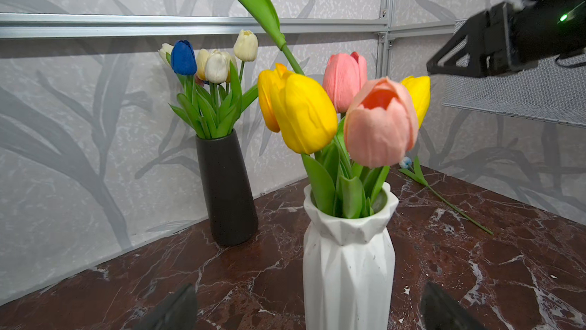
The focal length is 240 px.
Q1. Sweeping upward from the bottom border of the picture, would the black vase at (231,210) be reached before the flower at (381,122)?
A1. yes

Q2. Cutting away the image from the top down, is the white vase at (348,249) gone before the flower at (381,122)?
A2. no

Q3. Is it true or false that the black vase at (231,210) lies on the side of the white vase at (348,249) opposite the right?
A3. true

Q4. Which way, rightward or leftward in the camera's view, must the flower at (381,122) be slid to knock into the black vase at (231,210)?
A4. leftward

Q5. Sorting detections by x descending, would the flower at (381,122) come before or after an object sitting exactly at the image centre?
A5. before

